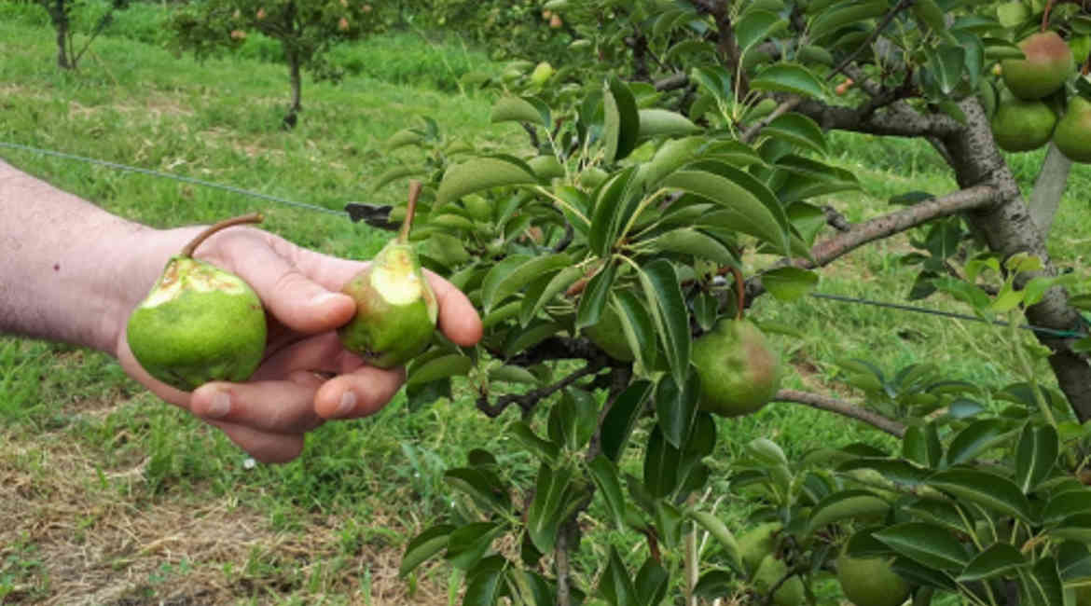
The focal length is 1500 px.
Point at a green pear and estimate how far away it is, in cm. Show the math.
Pixel: (392, 303)
Edges: (379, 366), (414, 181)
Size in the image = sqrt((414 - 379)^2 + (366 - 181)^2) = 188 px
Actual size: about 9.6 cm
Distance = focal length * actual size / size in the image = 1500 * 9.6 / 188 = 76.6 cm
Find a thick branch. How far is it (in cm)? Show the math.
Pixel: (886, 229)
Edges: (746, 285), (990, 187)
Size in the image = sqrt((990 - 746)^2 + (285 - 187)^2) = 263 px
Actual size: about 15.9 cm
Distance = focal length * actual size / size in the image = 1500 * 15.9 / 263 = 90.7 cm
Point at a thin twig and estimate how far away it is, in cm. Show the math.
Pixel: (841, 410)
Edges: (777, 392), (904, 429)
Size in the image = sqrt((904 - 777)^2 + (429 - 392)^2) = 132 px
Actual size: about 8.7 cm
Distance = focal length * actual size / size in the image = 1500 * 8.7 / 132 = 98.9 cm
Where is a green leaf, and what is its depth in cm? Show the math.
Pixel: (732, 204)
Edges: (675, 172), (787, 238)
Size in the image = sqrt((787 - 675)^2 + (238 - 172)^2) = 130 px
Actual size: about 5.8 cm
Distance = focal length * actual size / size in the image = 1500 * 5.8 / 130 = 66.9 cm
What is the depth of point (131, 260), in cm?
93.8
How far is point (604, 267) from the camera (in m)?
0.688
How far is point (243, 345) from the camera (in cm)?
76.9
